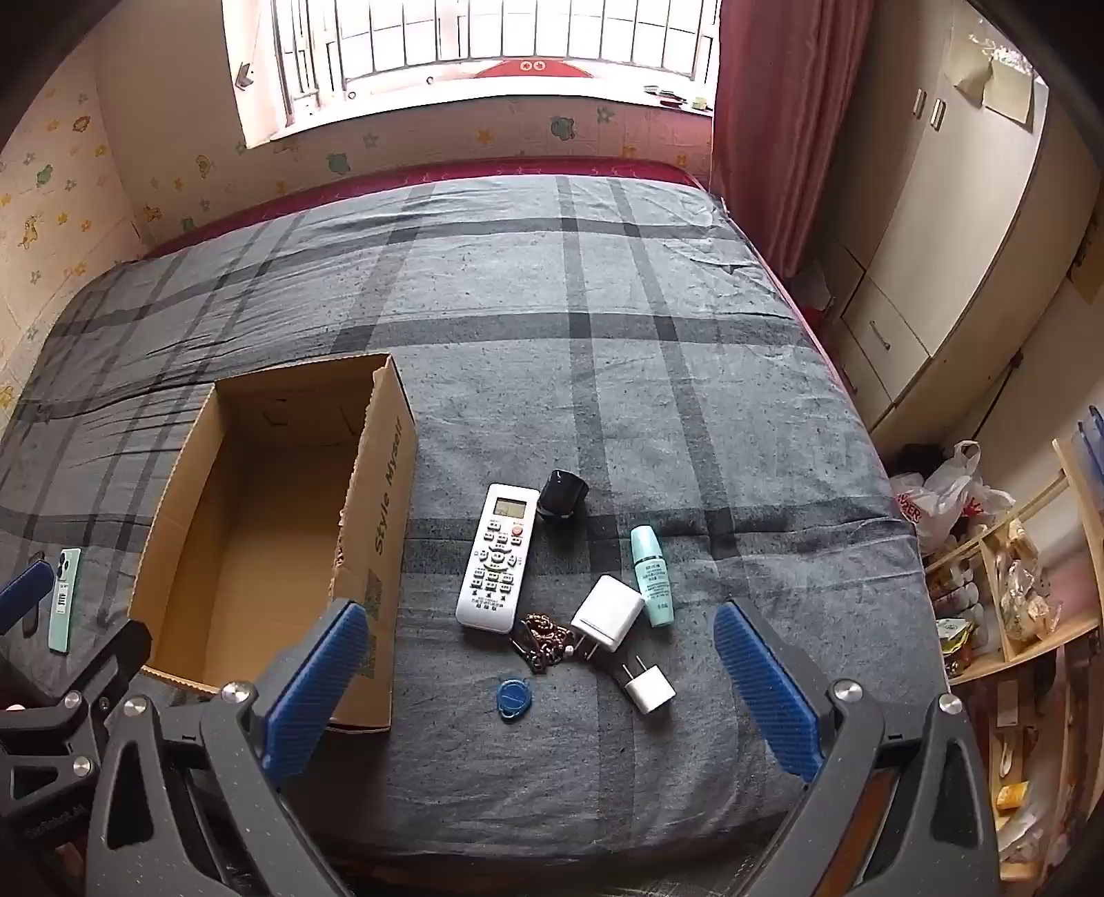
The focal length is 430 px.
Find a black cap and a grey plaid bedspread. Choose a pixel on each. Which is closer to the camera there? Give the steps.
Black cap: pixel (563, 495), depth: about 36.4 cm
Grey plaid bedspread: pixel (622, 387), depth: about 46.8 cm
Comparison: 36.4 < 46.8
Closer: black cap
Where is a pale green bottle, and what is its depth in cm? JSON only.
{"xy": [651, 577], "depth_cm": 33.4}
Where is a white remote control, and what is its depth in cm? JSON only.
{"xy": [499, 557], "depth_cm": 34.8}
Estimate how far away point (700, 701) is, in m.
0.290
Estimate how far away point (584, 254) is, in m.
0.625
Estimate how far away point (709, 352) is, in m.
0.504
